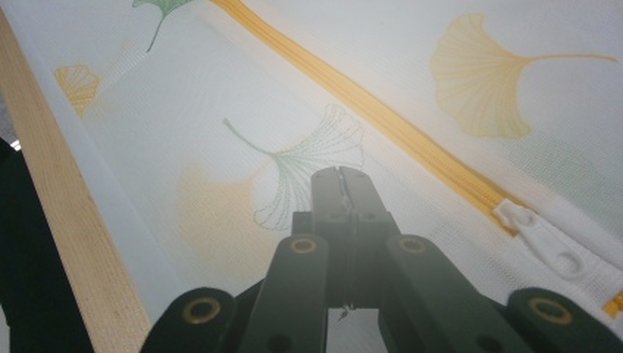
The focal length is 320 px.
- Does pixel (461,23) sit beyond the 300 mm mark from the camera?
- nope
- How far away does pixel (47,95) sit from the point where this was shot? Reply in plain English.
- 168 mm, roughly.
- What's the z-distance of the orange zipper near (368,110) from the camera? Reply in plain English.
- Roughly 126 mm from the viewpoint.
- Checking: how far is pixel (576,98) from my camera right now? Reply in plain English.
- Roughly 111 mm.
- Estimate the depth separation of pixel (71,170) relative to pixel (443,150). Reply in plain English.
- About 56 mm further away.
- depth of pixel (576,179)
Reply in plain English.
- Estimated at 100 mm.
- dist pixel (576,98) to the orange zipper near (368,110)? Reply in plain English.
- Approximately 72 mm.
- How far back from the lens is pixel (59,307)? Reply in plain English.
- Approximately 143 mm.
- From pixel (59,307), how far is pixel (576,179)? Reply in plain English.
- Best guess: 210 mm.
